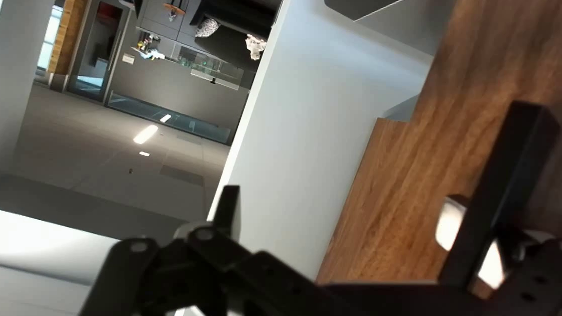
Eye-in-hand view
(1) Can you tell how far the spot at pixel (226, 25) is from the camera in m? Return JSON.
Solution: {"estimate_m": 5.43}
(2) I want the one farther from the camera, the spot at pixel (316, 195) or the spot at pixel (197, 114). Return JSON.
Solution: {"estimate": "spot at pixel (197, 114)"}
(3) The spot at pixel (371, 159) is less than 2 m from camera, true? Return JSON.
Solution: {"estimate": true}
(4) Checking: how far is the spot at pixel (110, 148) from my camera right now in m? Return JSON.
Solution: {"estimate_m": 4.54}
